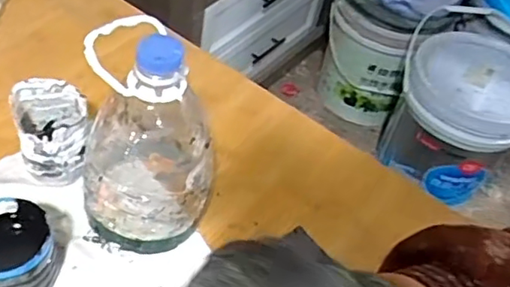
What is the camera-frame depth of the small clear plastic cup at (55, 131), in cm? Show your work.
Edge pixels: (50, 78), (50, 185)
Real size parallel to the image plane: about 9.0 cm
Size in the image = 185 - 78 = 107 px
Focal length: about 590 px
Depth = focal length * real size / size in the image = 590 * 9.0 / 107 = 49.6 cm
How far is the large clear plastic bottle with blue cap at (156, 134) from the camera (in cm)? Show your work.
Edge pixels: (149, 15), (149, 254)
Real size parallel to the image plane: about 17.7 cm
Size in the image = 254 - 15 = 239 px
Depth = focal length * real size / size in the image = 590 * 17.7 / 239 = 43.7 cm
